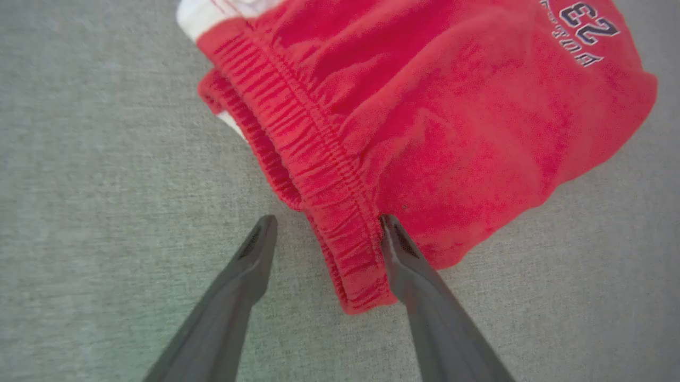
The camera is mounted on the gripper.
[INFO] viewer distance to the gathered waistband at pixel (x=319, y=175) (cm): 9
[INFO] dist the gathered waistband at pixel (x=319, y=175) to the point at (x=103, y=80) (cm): 9
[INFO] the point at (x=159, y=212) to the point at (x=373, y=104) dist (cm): 9
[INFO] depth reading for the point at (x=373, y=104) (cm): 11
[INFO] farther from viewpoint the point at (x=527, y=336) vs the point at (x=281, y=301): point at (x=527, y=336)
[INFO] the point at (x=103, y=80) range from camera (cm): 10
